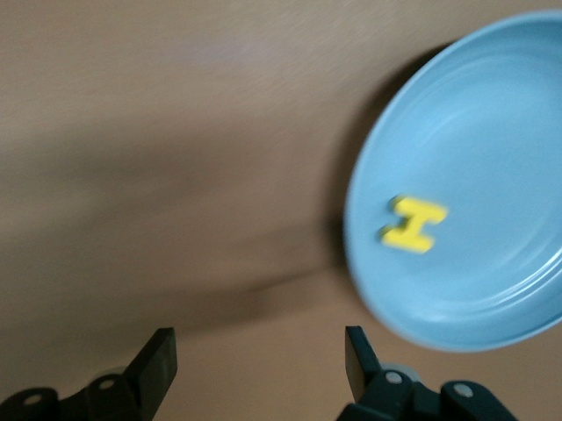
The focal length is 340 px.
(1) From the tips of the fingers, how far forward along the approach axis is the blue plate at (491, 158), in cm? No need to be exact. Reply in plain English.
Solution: The approach depth from the fingertips to the blue plate at (491, 158) is about 5 centimetres.
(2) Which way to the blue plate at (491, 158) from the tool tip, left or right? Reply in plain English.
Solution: From the hand's current position, the blue plate at (491, 158) is to the right.
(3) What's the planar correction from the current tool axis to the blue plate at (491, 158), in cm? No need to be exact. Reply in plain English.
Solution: Aligning the claw with the blue plate at (491, 158) in the gripper's frame takes 14 centimetres right and 9 centimetres up.
